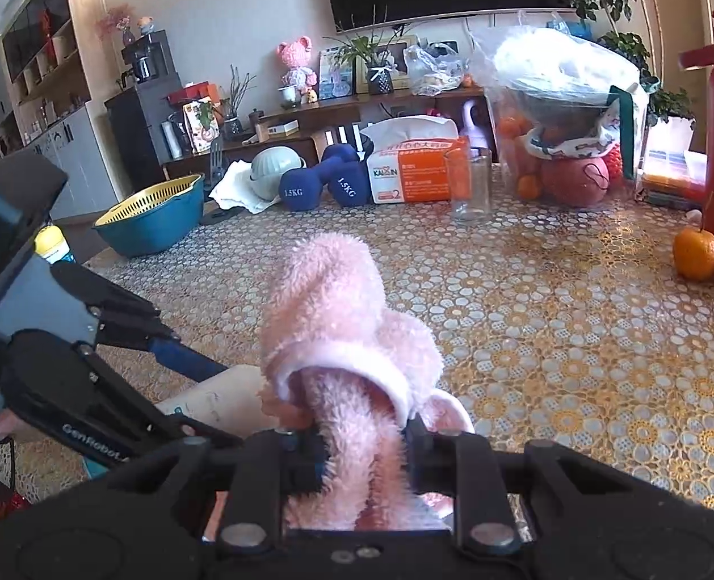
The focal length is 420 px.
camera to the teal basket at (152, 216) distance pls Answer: About 54.5 centimeters
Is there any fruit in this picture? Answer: Yes, there is an orange-coloured fruit at the right edge of the table, and more fruit in a plastic bag.
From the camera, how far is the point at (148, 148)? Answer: About 240.0 centimeters
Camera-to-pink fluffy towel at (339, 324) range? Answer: About 10.8 centimeters
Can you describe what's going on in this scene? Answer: A black gripper is holding a fluffy pink cloth item over a table with a floral-patterned cover, and another gripper arm reaches in from the left. Towards the back of the table are various household things, including a colander, a tissue pack, a clear glass and a bag of fruit. Behind it, a room with shelves, plants and a pink teddy bear is visible.
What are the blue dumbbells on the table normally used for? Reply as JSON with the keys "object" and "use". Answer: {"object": "dumbbells", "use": "strength training and exercise"}
